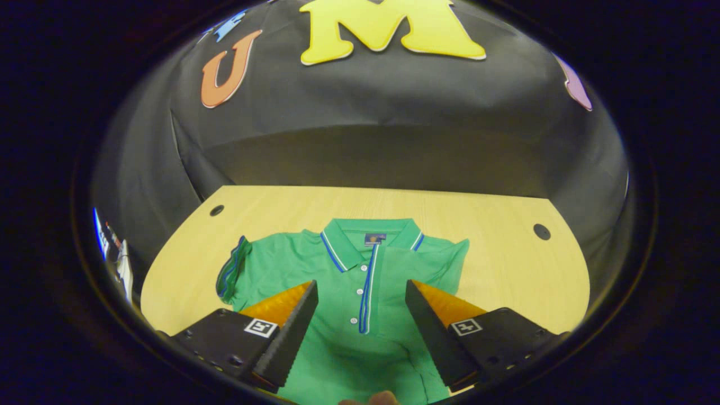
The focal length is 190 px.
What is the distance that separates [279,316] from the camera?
81 mm

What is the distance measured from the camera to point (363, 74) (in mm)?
226

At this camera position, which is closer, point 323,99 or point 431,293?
point 431,293

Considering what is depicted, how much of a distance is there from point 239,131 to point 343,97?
11.47 inches

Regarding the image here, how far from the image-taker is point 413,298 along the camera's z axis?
4.88 inches

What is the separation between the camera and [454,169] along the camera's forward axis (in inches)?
12.84

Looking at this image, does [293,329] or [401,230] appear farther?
[401,230]

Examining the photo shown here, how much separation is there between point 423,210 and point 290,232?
265 mm

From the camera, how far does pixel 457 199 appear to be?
1.166 feet

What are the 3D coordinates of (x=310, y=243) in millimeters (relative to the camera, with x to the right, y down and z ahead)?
(-87, 70, 297)

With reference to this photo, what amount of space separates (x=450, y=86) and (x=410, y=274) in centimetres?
33.8

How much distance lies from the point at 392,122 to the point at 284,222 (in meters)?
0.303

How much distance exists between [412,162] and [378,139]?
8.6 centimetres

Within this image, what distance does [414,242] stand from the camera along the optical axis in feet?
0.919

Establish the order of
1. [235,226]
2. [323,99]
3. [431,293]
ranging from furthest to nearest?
[235,226]
[323,99]
[431,293]

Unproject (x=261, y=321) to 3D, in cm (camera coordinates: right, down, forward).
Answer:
(-5.3, 6.9, 6.6)

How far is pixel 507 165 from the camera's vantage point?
276 mm

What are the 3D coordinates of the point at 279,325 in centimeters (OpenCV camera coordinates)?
(-4.5, 7.4, 7.1)

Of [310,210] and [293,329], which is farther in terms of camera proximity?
[310,210]

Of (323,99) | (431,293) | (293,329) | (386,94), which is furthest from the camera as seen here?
(323,99)

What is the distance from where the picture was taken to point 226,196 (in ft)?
1.499

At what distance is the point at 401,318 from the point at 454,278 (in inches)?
3.62

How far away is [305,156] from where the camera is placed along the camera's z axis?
0.373m
